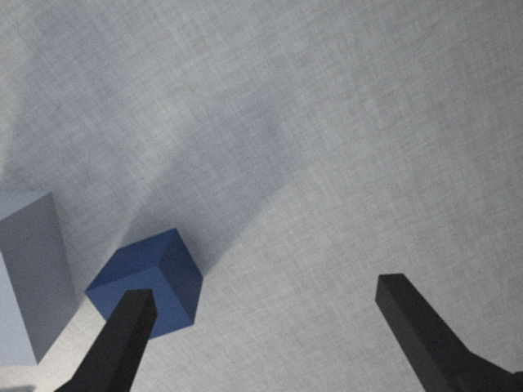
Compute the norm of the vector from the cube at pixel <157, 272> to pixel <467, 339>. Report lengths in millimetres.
275 mm
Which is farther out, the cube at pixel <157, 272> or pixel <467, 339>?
pixel <467, 339>
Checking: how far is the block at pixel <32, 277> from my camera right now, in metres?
0.181 m
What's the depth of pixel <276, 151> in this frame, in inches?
7.7 in
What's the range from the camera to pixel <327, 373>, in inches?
10.7 in
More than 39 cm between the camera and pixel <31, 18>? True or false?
false
